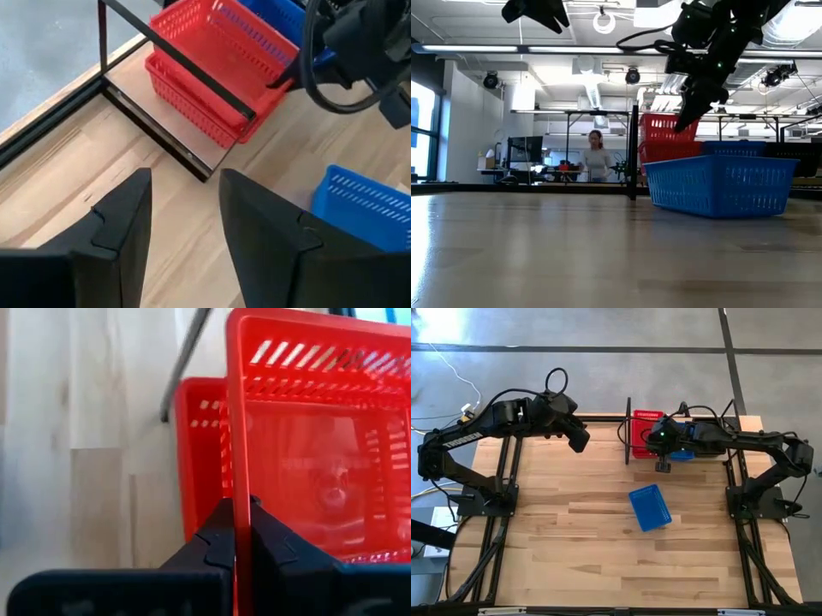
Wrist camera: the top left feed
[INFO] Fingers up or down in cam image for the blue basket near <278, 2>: Up.
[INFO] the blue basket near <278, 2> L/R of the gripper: Right.
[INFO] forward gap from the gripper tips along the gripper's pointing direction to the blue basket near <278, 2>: 406 mm.
